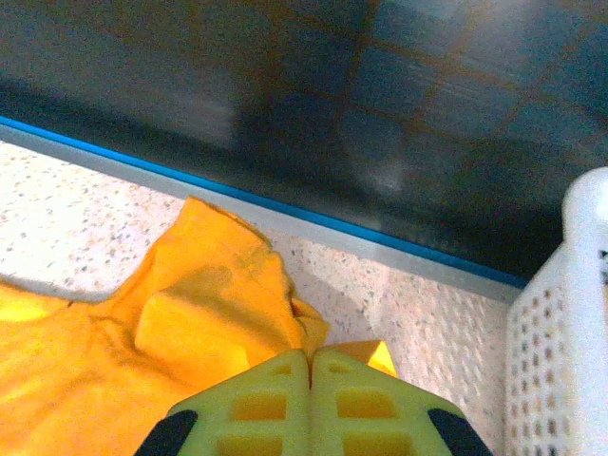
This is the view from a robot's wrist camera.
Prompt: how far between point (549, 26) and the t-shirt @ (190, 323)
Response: Around 19.9 cm.

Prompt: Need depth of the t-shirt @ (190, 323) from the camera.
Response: Close to 19.1 cm.

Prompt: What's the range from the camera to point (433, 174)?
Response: Its depth is about 21.1 cm.

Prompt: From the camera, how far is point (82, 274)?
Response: It's roughly 21.4 cm from the lens.

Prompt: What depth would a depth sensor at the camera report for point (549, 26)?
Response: Point (549, 26) sits about 13.3 cm away.

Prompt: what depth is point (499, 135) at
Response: Somewhere near 17.7 cm.

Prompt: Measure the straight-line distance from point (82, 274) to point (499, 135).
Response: 23.7 cm or so.

